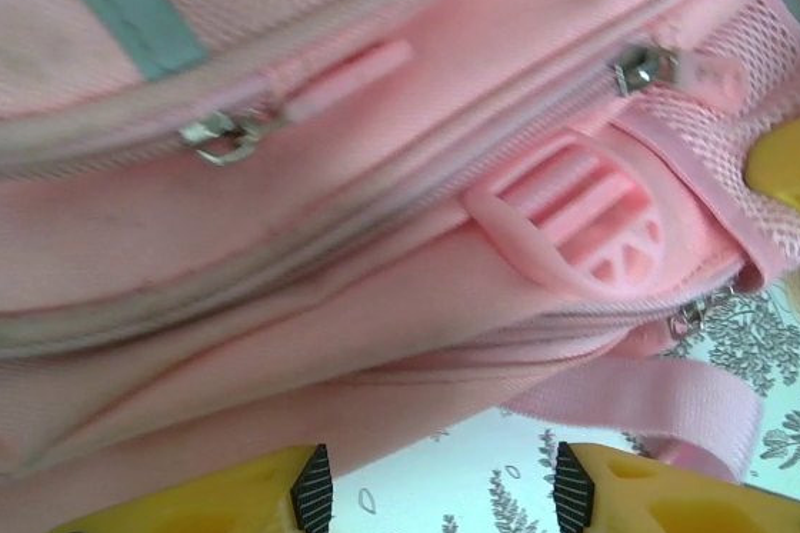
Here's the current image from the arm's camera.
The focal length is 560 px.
Operator: To bring the bag seen at (352, 186) to the pink plastic buckle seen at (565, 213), should the robot move it toward the left or the right side of the image?
Robot: Right
Operator: If the gripper travels 2 cm the way it's pointing, do its fingertips stop short of the point level with the pink plastic buckle?
Robot: Yep
Operator: Would a 2 cm forward shift leave the gripper's fingertips short of the bag seen at (352, 186)?
Robot: Yep
